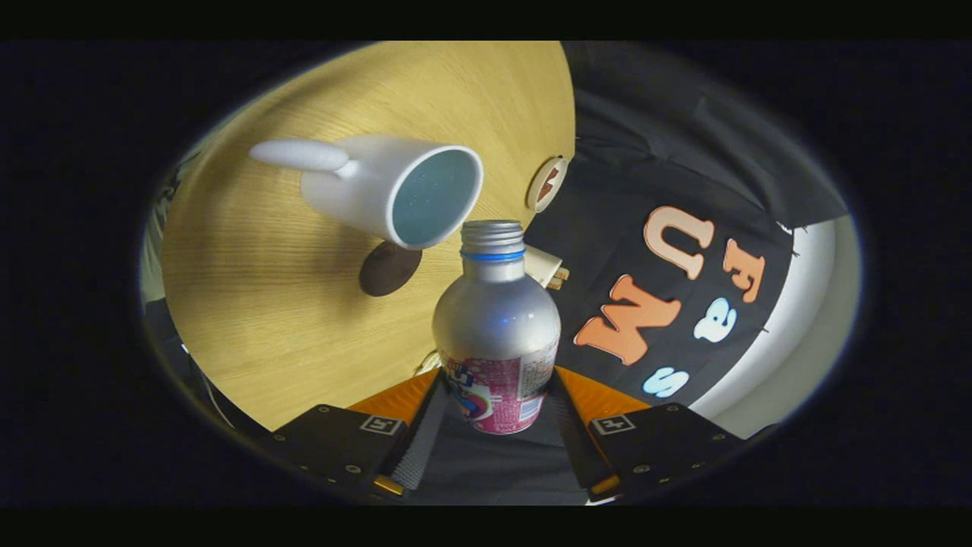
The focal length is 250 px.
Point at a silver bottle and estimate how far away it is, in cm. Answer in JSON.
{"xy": [494, 319], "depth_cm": 10.2}
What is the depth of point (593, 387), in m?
0.109
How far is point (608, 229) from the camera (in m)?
0.694
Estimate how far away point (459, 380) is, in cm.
11.8
